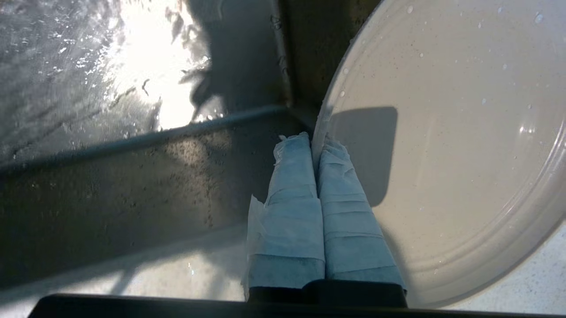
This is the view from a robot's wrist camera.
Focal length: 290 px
> Depth of pixel (216,67) from the viewer?
13.3in
> Is pixel (245,26) out past 20in from the camera?
No
> Give me the range from the camera to pixel (188,39).
12.6in
> What's the depth of pixel (266,47) in this frame?
13.4in
> Camera-to-pixel (51,101) range?
12.1in
> Tell me the distance from the camera to pixel (176,29).
12.4in
> How far is pixel (216,67) to pixel (51,101)?
7.1in
